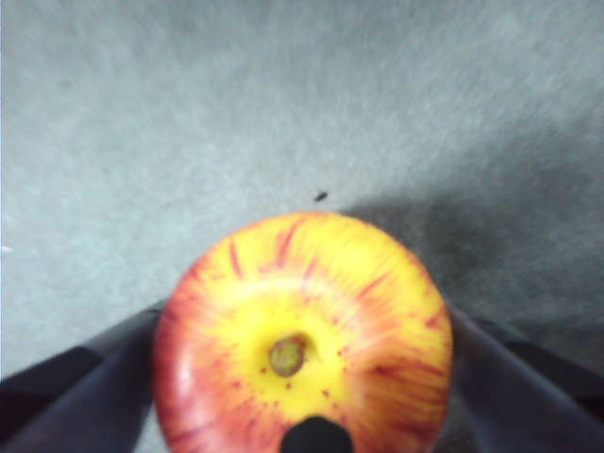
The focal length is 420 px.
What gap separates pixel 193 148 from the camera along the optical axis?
0.497 feet

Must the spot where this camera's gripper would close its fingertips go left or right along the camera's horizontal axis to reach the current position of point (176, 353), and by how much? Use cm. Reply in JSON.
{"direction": "left", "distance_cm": 2.7}

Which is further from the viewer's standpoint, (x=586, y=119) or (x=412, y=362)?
(x=586, y=119)

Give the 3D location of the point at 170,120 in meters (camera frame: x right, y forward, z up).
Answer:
(-0.050, 0.153, 0.038)

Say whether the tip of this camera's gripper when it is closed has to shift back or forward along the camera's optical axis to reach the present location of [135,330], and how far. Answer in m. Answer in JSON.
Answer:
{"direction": "back", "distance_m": 0.029}

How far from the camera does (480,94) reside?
147 mm

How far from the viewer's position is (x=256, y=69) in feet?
0.499

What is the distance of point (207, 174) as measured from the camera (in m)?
0.151

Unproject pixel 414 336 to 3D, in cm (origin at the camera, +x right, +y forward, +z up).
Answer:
(2.0, 8.2, -2.1)

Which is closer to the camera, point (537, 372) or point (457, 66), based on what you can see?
point (537, 372)

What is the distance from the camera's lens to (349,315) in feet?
0.267

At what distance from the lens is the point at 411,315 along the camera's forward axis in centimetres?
8.3

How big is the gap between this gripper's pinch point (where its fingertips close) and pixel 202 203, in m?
0.053

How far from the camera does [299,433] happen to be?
69 millimetres

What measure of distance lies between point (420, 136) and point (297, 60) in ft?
0.167

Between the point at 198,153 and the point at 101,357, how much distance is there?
0.265ft

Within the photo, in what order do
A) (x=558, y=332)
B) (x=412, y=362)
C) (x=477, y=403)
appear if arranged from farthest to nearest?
(x=558, y=332)
(x=477, y=403)
(x=412, y=362)

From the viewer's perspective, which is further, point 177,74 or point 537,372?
point 177,74

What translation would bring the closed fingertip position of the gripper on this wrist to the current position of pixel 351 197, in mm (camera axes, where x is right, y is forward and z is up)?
(15, 14, 36)

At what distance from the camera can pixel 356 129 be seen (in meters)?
0.149

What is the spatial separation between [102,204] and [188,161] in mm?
34

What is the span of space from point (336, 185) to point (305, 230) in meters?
0.062

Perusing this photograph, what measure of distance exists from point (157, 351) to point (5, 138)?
4.64 inches

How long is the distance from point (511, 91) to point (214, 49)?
105mm

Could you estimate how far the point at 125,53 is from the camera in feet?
0.510

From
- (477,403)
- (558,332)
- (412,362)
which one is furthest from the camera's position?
(558,332)

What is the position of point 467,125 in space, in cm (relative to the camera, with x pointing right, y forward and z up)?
(5.4, 14.7, 3.4)
